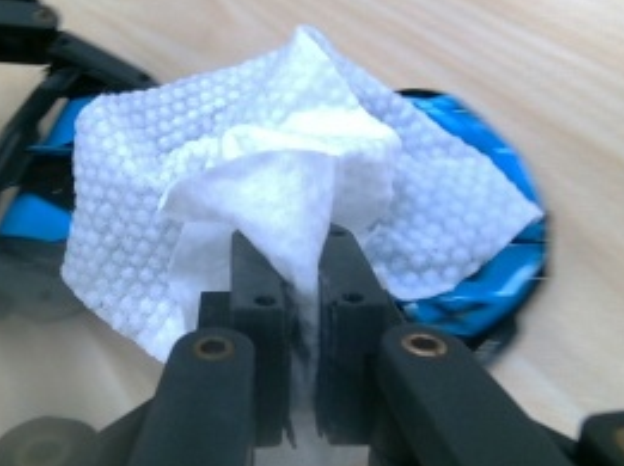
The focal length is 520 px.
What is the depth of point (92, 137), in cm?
11.3
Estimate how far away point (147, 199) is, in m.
0.105
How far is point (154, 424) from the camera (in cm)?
5.6
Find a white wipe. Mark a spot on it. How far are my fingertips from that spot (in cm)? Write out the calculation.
Where the fingertips would meet: at (284, 263), depth ≈ 11.2 cm
White wipe: at (273, 146), depth ≈ 9.4 cm
Ahead = object depth − fingertip depth = 9.4 − 11.2 = -1.8 cm
Right of the fingertips ≈ -0.3 cm
Down from the fingertips ≈ -2.2 cm
Distance = √(ahead² + right² + down²) = √((-1.8)² + (-0.3)² + (-2.2)²) = 2.9 cm
